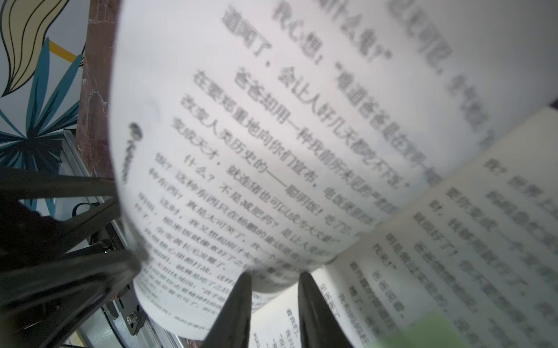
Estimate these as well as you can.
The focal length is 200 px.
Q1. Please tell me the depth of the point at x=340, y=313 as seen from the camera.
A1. 11.1 cm.

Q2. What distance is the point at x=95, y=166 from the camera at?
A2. 34.4 cm.

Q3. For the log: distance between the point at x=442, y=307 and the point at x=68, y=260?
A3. 15.8 cm.

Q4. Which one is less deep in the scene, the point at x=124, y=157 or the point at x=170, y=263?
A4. The point at x=124, y=157.

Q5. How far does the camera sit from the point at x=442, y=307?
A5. 8.6 cm.

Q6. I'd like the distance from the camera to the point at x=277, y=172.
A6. 6.3 cm.

